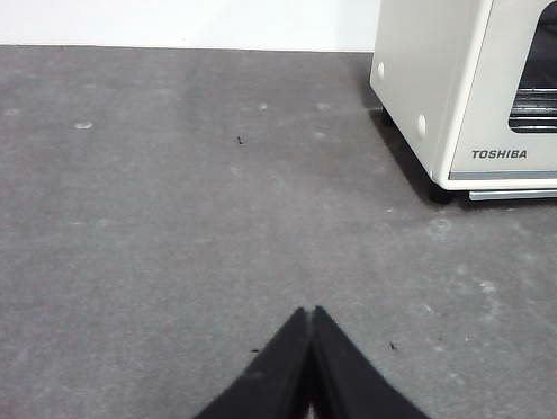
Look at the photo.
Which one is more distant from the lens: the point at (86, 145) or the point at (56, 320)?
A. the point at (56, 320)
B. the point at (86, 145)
B
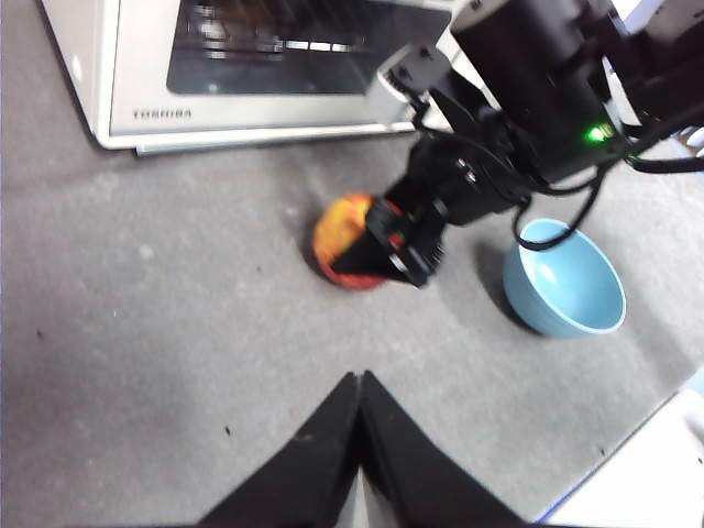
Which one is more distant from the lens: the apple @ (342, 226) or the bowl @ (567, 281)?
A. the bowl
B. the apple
A
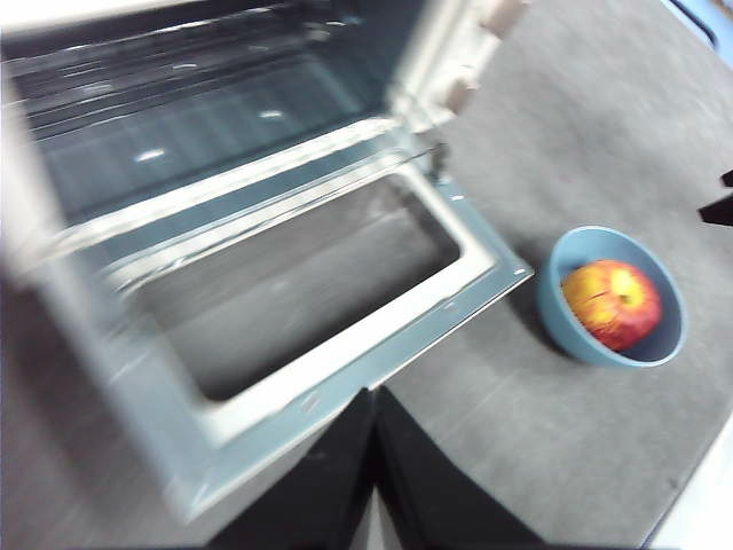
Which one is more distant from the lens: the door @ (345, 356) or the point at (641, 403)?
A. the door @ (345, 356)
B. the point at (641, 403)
B
